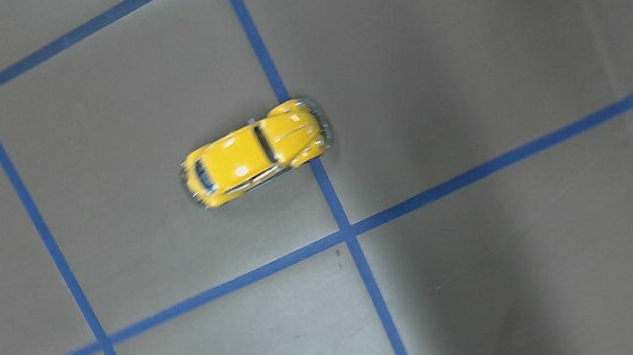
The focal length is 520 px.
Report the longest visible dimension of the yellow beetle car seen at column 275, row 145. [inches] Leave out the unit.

4.9

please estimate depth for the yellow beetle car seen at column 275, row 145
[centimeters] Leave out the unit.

40.1

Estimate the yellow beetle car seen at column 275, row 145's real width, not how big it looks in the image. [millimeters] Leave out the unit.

44

